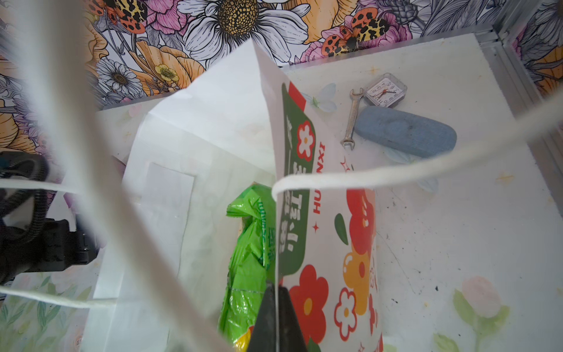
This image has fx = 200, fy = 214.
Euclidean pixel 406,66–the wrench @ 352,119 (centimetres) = 16.8
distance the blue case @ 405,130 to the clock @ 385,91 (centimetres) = 10.1
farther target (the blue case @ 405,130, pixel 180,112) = blue case @ 405,130
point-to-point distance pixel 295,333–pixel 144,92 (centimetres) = 83.1
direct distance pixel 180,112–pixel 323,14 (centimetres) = 45.7
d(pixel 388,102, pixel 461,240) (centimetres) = 25.1
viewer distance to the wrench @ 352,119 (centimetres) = 41.5
